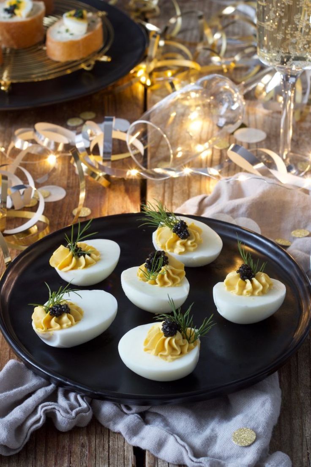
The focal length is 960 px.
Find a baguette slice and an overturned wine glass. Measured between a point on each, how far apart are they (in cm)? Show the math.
Baguette slice: at (73, 41), depth ≈ 95.4 cm
Overturned wine glass: at (186, 125), depth ≈ 90.1 cm
Offset in the image plane ≈ 14.1 cm
Depth offset = 95.4 - 90.1 = 5.3 cm
Distance = √(offset in the image plane² + depth offset²) = √(14.1² + 5.3²) = 15.1 cm
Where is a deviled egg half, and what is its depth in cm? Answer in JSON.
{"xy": [163, 346], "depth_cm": 63.2}
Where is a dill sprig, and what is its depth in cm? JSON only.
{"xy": [187, 322], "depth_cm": 66.1}
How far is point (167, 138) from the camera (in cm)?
89.0
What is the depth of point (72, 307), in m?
0.662
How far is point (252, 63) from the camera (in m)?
1.030
